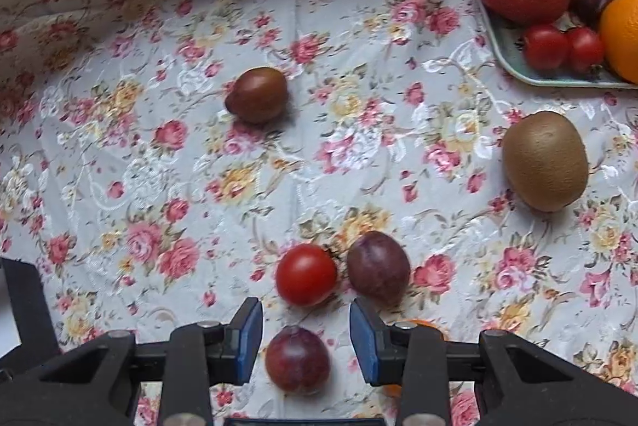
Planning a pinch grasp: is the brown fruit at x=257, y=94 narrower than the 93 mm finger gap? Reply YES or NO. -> YES
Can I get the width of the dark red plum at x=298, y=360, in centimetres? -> Roughly 3.4 cm.
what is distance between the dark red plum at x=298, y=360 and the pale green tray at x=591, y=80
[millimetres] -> Best guess: 258 mm.
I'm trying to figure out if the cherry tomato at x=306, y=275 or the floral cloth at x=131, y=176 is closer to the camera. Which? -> The cherry tomato, I think.
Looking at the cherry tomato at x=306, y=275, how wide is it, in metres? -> Around 0.034 m, I'd say.
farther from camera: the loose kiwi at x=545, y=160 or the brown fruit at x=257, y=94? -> The brown fruit is the farther one.
